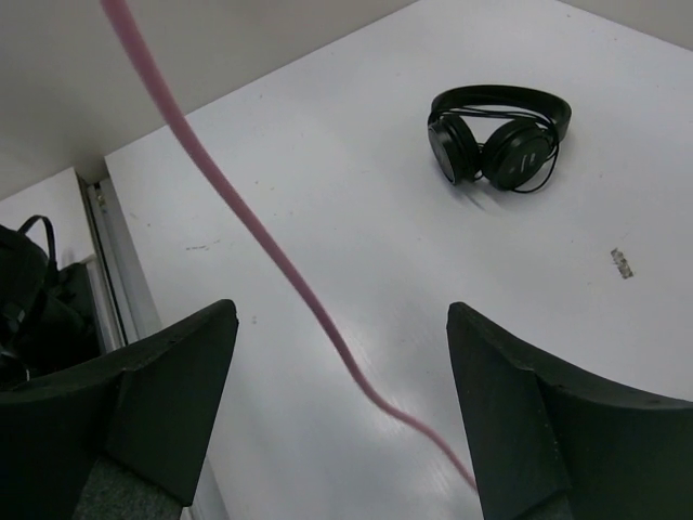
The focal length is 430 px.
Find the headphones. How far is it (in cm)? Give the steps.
Pixel: (518, 148)
Edges: (428, 128), (558, 144)
Apparent span = √((558 − 428)² + (144 − 128)²) = 131 px
Physical span ≈ 12.9 cm
Depth = focal length × physical span ÷ apparent span = 430 × 12.9 ÷ 131 = 42.3 cm
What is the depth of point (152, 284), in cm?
45.5
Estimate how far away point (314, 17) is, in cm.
64.6
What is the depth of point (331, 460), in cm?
32.1
